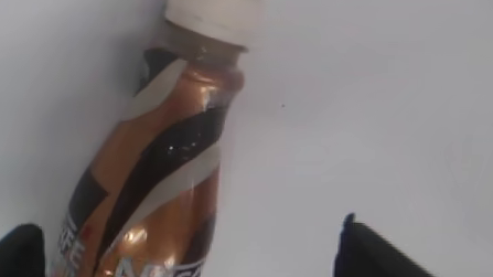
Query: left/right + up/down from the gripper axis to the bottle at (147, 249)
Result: 1.4 cm left and 3.6 cm down.
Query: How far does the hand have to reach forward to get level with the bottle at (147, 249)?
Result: About 5.8 cm.
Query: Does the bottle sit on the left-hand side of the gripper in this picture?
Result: Yes.
